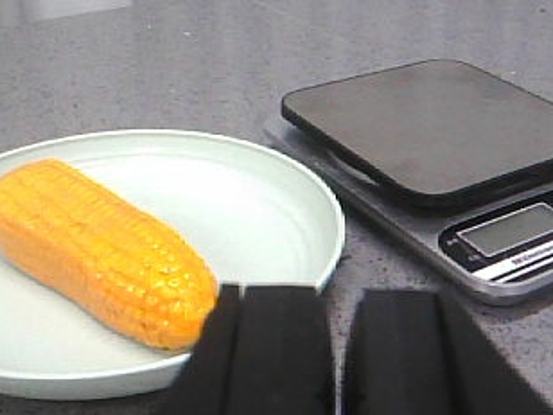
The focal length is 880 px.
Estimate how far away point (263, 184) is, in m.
0.439
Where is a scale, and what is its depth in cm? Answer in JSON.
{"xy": [510, 205], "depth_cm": 41.5}
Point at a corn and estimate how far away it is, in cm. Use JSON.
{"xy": [72, 232], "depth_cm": 35.7}
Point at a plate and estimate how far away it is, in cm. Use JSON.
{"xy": [252, 209], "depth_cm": 42.9}
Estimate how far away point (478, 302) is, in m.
0.376
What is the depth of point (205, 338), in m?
0.099
